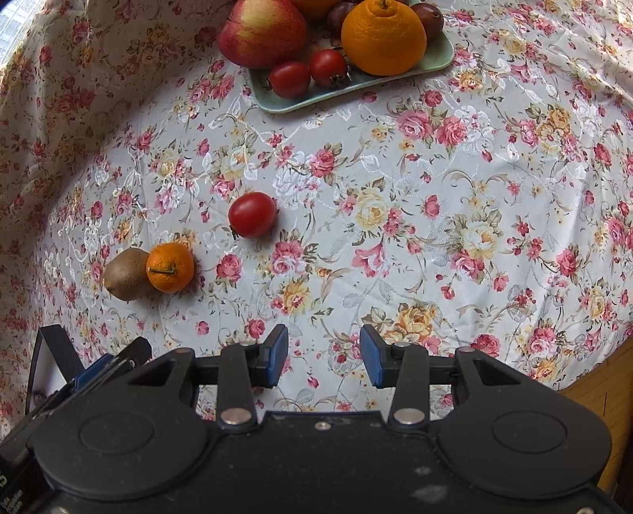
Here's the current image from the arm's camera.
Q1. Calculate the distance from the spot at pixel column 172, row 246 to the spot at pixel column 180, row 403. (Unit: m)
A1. Close to 0.196 m.

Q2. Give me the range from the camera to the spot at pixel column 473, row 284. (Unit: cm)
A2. Estimated at 20.3 cm.

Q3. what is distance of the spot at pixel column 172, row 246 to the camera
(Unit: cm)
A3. 22.3 cm from the camera.

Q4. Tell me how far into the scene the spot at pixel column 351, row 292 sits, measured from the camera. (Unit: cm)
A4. Roughly 22.0 cm from the viewpoint.

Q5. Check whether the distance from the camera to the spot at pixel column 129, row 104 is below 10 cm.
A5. no

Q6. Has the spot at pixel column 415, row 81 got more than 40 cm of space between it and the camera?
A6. no

